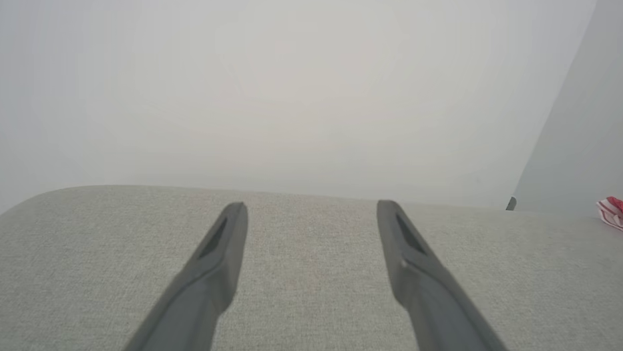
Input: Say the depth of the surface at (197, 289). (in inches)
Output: Roughly 2.9 inches from the viewpoint.
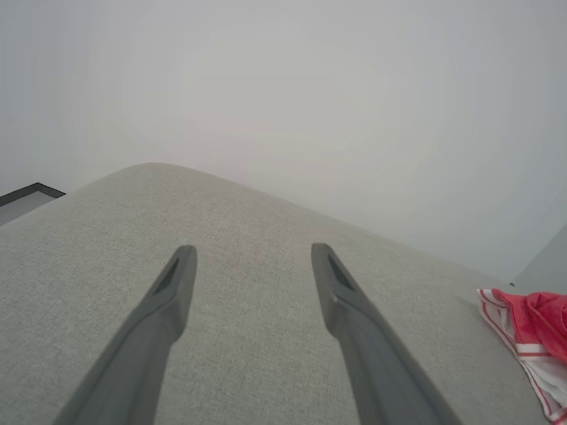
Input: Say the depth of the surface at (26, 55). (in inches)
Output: Roughly 25.9 inches from the viewpoint.
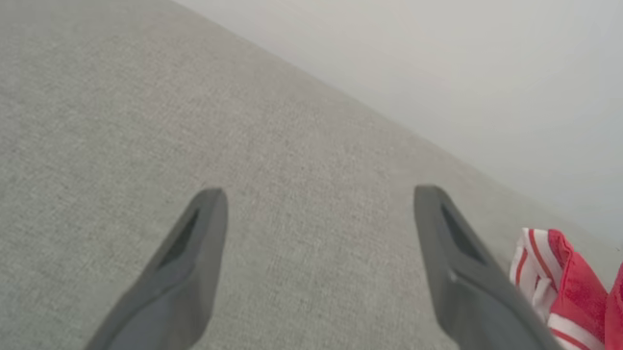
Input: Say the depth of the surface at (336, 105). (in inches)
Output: Roughly 16.8 inches from the viewpoint.
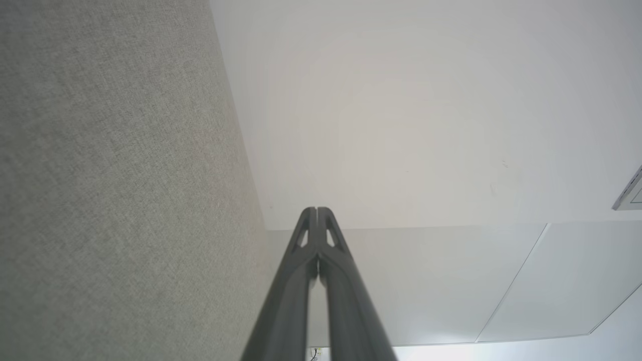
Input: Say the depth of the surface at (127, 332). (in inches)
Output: Roughly 6.0 inches from the viewpoint.
